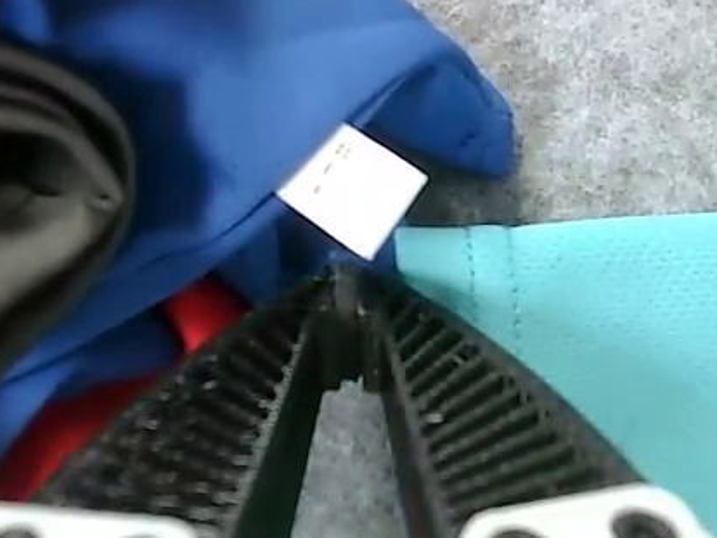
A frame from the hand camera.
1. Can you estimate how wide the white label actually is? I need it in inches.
About 0.6 inches across.
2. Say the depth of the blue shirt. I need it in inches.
4.5 inches, roughly.
